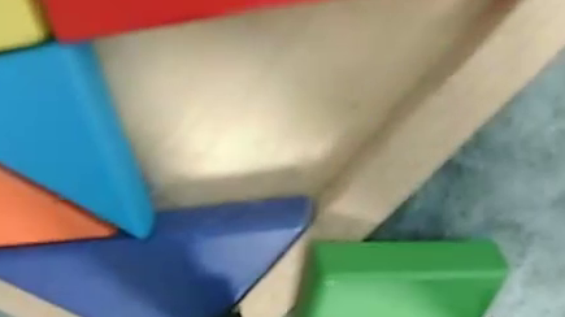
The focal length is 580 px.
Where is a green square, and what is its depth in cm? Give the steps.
Location: (389, 312)
Edge pixels: (295, 314), (483, 312)
Span in the image = √((483 − 295)² + (314 − 312)²) = 188 px
True span ≈ 3.5 cm
Depth = focal length × true span ÷ span in the image = 580 × 3.5 ÷ 188 = 10.8 cm
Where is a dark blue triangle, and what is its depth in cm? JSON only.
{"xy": [152, 289], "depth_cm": 11.3}
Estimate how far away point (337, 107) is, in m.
0.10
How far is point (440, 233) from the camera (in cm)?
11.2
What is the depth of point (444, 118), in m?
0.09
